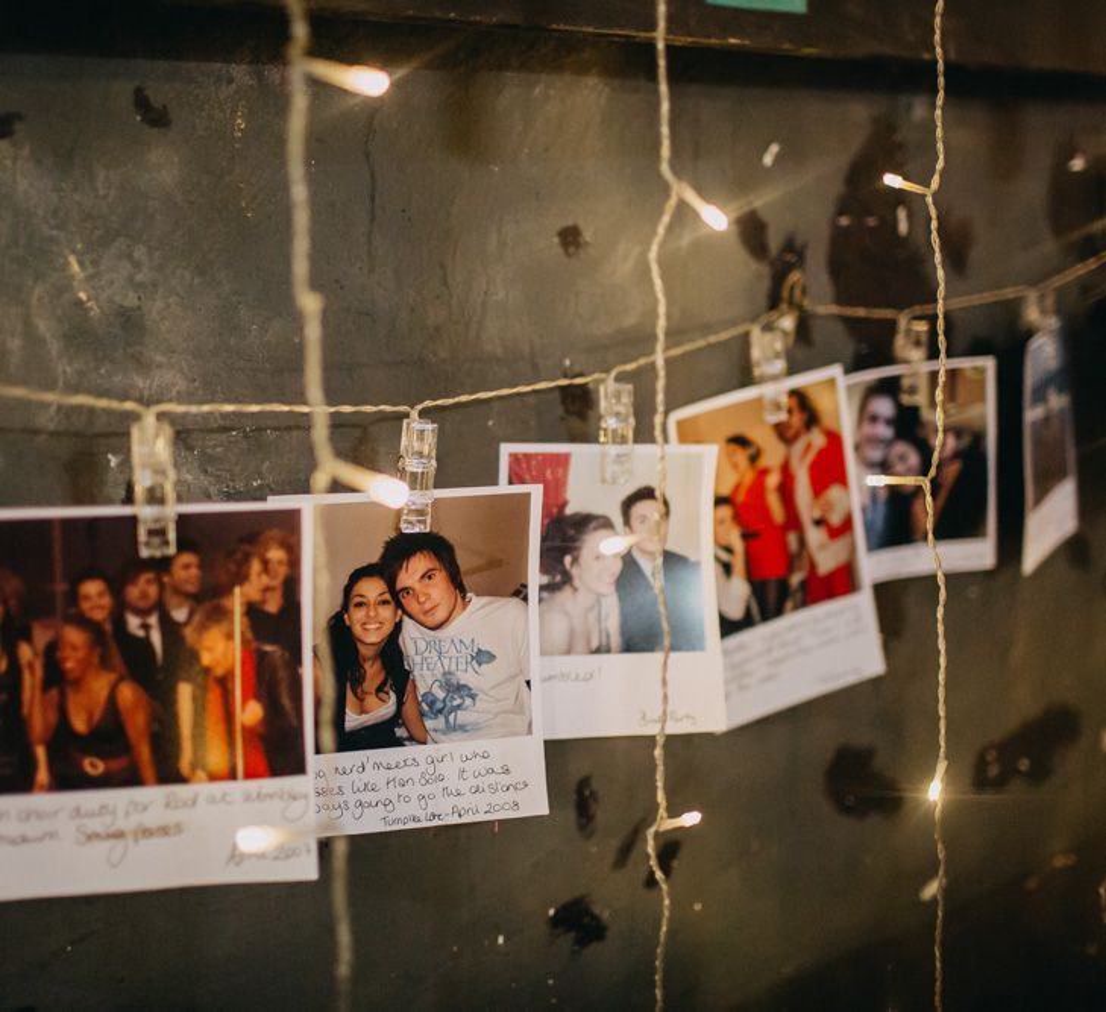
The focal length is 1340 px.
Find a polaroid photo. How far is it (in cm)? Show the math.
Pixel: (786, 542)
Edges: (774, 384), (801, 700)
Size in pixels = sqrt((801 - 774)^2 + (700 - 384)^2) = 317 px
Real size: about 10.6 cm
Distance = focal length * real size / size in pixels = 1340 * 10.6 / 317 = 44.8 cm
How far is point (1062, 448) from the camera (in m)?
0.49
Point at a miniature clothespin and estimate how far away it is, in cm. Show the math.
Pixel: (153, 486)
Edges: (149, 411), (158, 557)
Size in pixels = sqrt((158 - 149)^2 + (557 - 411)^2) = 146 px
Real size: about 4.2 cm
Distance = focal length * real size / size in pixels = 1340 * 4.2 / 146 = 38.5 cm
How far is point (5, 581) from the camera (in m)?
0.38
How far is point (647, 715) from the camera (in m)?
0.43
